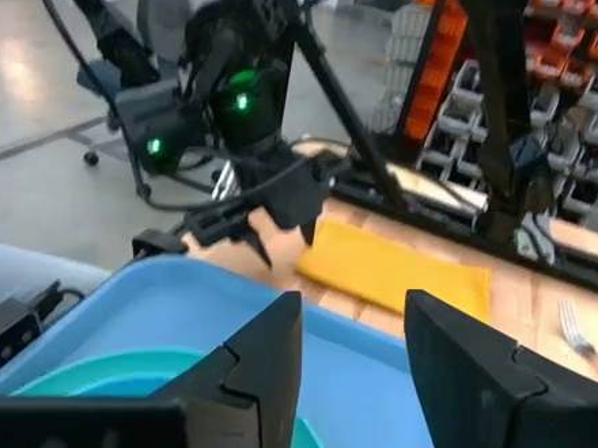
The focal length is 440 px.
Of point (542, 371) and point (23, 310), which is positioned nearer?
point (542, 371)

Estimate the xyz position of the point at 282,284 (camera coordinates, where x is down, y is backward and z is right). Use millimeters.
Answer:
(68, -490, -19)

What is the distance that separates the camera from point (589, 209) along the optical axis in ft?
6.774

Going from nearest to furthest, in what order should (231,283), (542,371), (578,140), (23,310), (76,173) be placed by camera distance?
(542,371)
(23,310)
(231,283)
(578,140)
(76,173)

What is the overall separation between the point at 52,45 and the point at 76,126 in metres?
1.524

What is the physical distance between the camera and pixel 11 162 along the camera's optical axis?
7.142 ft

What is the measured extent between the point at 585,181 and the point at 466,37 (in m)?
0.904

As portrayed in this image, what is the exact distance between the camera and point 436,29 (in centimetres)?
230.4

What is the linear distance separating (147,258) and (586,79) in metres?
1.999

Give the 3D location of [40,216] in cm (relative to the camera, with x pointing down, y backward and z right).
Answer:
(-3.1, -188.4, -110.3)

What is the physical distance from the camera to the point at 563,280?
57.6cm

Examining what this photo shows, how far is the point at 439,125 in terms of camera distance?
7.190ft

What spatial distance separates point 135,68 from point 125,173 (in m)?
1.682

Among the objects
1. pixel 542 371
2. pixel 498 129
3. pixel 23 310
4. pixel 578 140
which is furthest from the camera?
pixel 578 140

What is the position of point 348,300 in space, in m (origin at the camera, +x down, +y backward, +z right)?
(0.085, -0.485, 0.055)

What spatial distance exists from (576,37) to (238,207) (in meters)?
1.943

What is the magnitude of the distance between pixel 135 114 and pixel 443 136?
209.9 centimetres

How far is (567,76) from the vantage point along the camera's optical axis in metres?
1.828

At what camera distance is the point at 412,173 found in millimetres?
759

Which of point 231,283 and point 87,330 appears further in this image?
point 231,283

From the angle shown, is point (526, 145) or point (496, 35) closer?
point (496, 35)

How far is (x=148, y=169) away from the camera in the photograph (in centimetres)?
39.7

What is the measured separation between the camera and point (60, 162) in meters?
2.243
